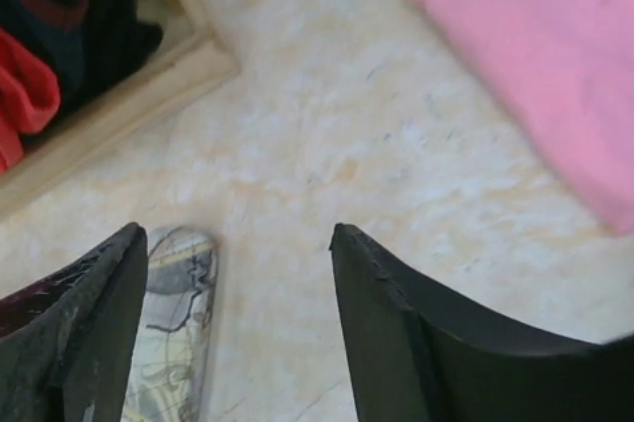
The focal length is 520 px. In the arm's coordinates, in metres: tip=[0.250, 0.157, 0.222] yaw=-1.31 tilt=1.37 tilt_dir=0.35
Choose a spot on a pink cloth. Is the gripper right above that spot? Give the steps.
Pink cloth: pixel (562, 11)
Going straight down, the gripper lands at: (376, 341)
Error right in the picture ≈ 0.149 m
Error up in the picture ≈ 0.192 m
Picture right, in the arm's axes = (cos(yaw), sin(yaw)) = (cos(-1.31), sin(-1.31)) = (0.258, -0.966)
Picture up, in the arm's axes = (-sin(yaw), cos(yaw)) = (0.966, 0.258)
Move = error right × picture right + error up × picture up = 0.149 × (0.258, -0.966) + 0.192 × (0.966, 0.258) = (0.224, -0.094) m
New position = tip + move = (0.250, 0.157) + (0.224, -0.094) = (0.474, 0.063) m
Length of the move = √(0.224² + (-0.094)²) = 0.243 m
Lined up (within 0.02 m)? 0.243 ≥ 0.02, so no
